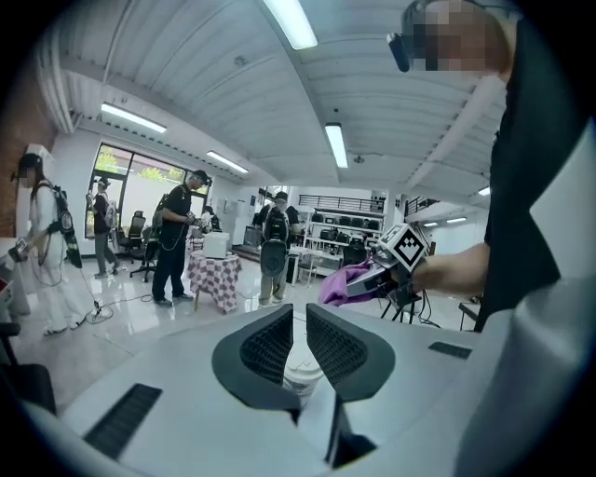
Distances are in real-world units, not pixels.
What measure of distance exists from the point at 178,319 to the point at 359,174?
488.7cm

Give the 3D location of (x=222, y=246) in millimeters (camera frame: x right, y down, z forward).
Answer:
(-900, 97, 1529)

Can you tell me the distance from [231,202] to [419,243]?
545.4 cm

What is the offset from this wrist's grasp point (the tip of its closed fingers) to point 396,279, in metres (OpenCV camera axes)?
(0.182, 0.027, 0.129)

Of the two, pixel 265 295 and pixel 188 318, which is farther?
pixel 265 295

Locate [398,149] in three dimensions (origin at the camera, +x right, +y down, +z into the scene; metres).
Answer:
(1.895, -1.703, 2.117)

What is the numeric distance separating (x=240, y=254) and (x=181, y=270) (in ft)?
10.230

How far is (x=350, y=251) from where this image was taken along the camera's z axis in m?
2.959

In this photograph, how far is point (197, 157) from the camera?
3519 millimetres

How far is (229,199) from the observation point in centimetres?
471.7

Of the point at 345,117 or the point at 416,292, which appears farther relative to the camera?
the point at 345,117

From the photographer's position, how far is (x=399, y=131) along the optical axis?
1672mm

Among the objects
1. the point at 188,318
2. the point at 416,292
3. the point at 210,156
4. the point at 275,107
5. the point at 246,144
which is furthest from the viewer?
the point at 210,156

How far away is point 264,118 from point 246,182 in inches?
139.41

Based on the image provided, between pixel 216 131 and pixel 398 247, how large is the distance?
3.450 metres

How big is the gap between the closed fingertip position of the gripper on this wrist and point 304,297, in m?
2.757

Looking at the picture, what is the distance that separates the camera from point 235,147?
274.1 cm

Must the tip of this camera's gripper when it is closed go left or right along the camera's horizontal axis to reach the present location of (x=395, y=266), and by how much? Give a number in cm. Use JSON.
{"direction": "right", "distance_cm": 17.0}

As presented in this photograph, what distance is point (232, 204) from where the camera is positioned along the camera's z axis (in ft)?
15.832

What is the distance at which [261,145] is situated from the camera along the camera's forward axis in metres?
2.859

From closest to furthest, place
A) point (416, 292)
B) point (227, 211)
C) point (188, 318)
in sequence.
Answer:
point (416, 292) → point (188, 318) → point (227, 211)

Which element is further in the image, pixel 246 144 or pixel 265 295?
pixel 246 144

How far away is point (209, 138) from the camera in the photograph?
2194 millimetres

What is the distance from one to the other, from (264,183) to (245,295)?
4.053 m

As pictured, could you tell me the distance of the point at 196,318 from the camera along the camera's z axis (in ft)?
4.520

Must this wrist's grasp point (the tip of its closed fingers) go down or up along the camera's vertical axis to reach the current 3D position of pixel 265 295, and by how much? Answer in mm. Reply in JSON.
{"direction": "down", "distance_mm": 833}

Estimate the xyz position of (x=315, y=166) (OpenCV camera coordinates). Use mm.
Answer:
(437, -1967, 3600)
